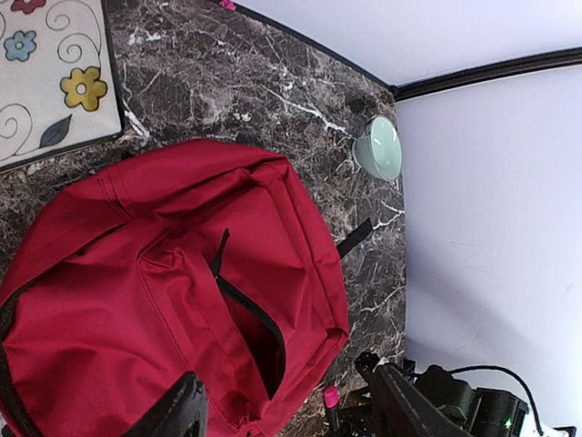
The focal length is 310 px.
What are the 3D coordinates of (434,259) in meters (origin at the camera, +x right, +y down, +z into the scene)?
(0.378, 0.098, 0.715)

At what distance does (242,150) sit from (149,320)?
0.647 feet

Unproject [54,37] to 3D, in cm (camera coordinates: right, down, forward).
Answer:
(-22.6, -17.9, 21.3)

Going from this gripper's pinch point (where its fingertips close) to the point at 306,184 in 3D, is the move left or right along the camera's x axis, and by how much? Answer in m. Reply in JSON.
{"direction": "right", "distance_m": 0.034}

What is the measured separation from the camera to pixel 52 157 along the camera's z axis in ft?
0.721

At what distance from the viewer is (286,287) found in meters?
0.355

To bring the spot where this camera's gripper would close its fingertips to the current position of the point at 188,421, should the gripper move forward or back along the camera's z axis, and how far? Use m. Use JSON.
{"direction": "back", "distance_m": 0.030}

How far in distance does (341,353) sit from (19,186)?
528 mm

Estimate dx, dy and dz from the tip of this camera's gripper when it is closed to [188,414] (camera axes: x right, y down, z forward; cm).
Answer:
(-2.6, -0.6, -2.8)

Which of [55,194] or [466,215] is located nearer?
[55,194]

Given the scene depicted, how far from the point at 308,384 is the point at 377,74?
667mm

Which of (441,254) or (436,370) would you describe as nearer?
(436,370)

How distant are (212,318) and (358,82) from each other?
1.745ft

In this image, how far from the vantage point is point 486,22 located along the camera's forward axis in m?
0.412

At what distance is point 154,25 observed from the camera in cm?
30.0

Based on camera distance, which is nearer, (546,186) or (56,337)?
(56,337)

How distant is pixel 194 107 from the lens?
1.115ft

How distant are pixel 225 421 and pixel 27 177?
0.311 metres

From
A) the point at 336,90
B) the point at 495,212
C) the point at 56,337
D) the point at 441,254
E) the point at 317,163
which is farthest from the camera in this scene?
the point at 441,254

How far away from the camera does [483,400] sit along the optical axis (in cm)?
30.7

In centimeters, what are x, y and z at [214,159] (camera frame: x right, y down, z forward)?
(-7.2, -6.3, 31.8)

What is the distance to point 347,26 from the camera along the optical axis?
0.482m

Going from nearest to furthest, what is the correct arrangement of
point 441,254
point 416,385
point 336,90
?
1. point 416,385
2. point 336,90
3. point 441,254

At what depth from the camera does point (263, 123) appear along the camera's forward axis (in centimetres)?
41.1

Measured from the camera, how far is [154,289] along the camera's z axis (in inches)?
10.01

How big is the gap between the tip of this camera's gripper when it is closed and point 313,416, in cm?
46.2

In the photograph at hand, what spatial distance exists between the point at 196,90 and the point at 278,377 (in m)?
0.329
